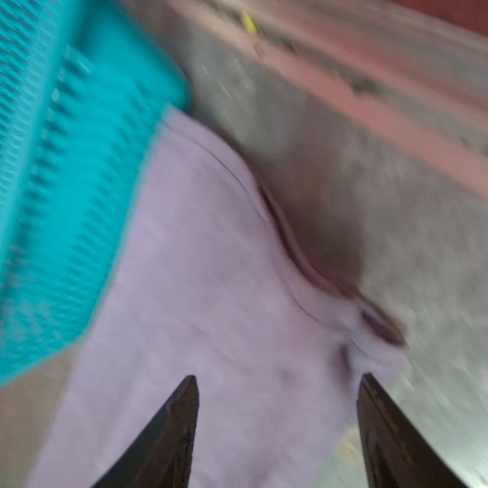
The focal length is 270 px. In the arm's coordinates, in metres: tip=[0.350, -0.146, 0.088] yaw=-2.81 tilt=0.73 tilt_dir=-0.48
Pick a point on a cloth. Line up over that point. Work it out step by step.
Cloth: pixel (220, 307)
Going straight down, the gripper lands at: (343, 338)
Gap right in the picture ≈ -0.093 m
Gap up in the picture ≈ 0.008 m
Picture right, in the arm's axes = (cos(yaw), sin(yaw)) = (cos(-2.81), sin(-2.81)) = (-0.946, -0.326)
Picture up, in the arm's axes = (-sin(yaw), cos(yaw)) = (0.326, -0.946)
Move = gap right * picture right + gap up * picture up = -0.093 * (-0.946, -0.326) + 0.008 * (0.326, -0.946) = (0.091, 0.023) m
Goal = tip + move = (0.350, -0.146) + (0.091, 0.023) = (0.441, -0.123) m
Length of the move = sqrt(0.091^2 + 0.023^2) = 0.094 m
Lined up already (within 0.02 m)? 0.094 >= 0.02, so no
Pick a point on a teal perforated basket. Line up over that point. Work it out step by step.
Teal perforated basket: pixel (44, 88)
Going straight down, the gripper lands at: (343, 338)
Gap right in the picture ≈ -0.106 m
Gap up in the picture ≈ 0.116 m
Picture right, in the arm's axes = (cos(yaw), sin(yaw)) = (cos(-2.81), sin(-2.81)) = (-0.946, -0.326)
Picture up, in the arm's axes = (-sin(yaw), cos(yaw)) = (0.326, -0.946)
Move = gap right * picture right + gap up * picture up = -0.106 * (-0.946, -0.326) + 0.116 * (0.326, -0.946) = (0.138, -0.075) m
Goal = tip + move = (0.350, -0.146) + (0.138, -0.075) = (0.488, -0.221) m
Length of the move = sqrt(0.138^2 + (-0.075)^2) = 0.157 m
Lined up already (within 0.02 m)? 0.157 >= 0.02, so no
